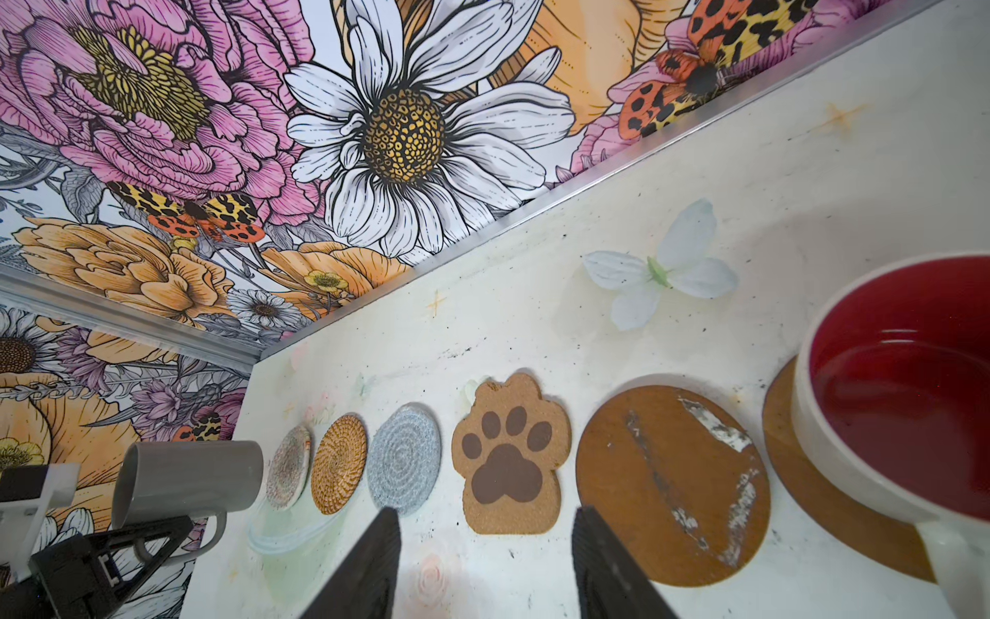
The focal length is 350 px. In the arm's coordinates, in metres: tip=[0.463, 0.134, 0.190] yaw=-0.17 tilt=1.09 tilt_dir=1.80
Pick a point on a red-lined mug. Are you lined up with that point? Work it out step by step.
Red-lined mug: at (892, 375)
Where the gripper would land if lowered straight down: (645, 524)
Error right in the image ~ 0.132 m
Error up in the image ~ 0.060 m
Image right, in the arm's axes = (cos(yaw), sin(yaw)) = (cos(-0.17), sin(-0.17)) = (0.986, -0.169)
Image up, in the arm's axes = (-sin(yaw), cos(yaw)) = (0.169, 0.986)
Move = error right * image right + error up * image up = 0.132 * (0.986, -0.169) + 0.060 * (0.169, 0.986) = (0.140, 0.037) m
Target = tip + move = (0.463, 0.134) + (0.140, 0.037) = (0.603, 0.171) m
Length of the move = sqrt(0.140**2 + 0.037**2) = 0.145 m
Lined up (within 0.02 m)? 0.145 >= 0.02, so no
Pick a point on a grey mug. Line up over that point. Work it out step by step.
Grey mug: at (201, 478)
Where the gripper would land if lowered straight down: (645, 524)
Error right in the image ~ -0.363 m
Error up in the image ~ 0.041 m
Image right, in the arm's axes = (cos(yaw), sin(yaw)) = (cos(-0.17), sin(-0.17)) = (0.986, -0.169)
Image up, in the arm's axes = (-sin(yaw), cos(yaw)) = (0.169, 0.986)
Move = error right * image right + error up * image up = -0.363 * (0.986, -0.169) + 0.041 * (0.169, 0.986) = (-0.351, 0.102) m
Target = tip + move = (0.463, 0.134) + (-0.351, 0.102) = (0.112, 0.236) m
Length of the move = sqrt((-0.351)**2 + 0.102**2) = 0.366 m
Already lined up (within 0.02 m)? 0.366 >= 0.02, so no
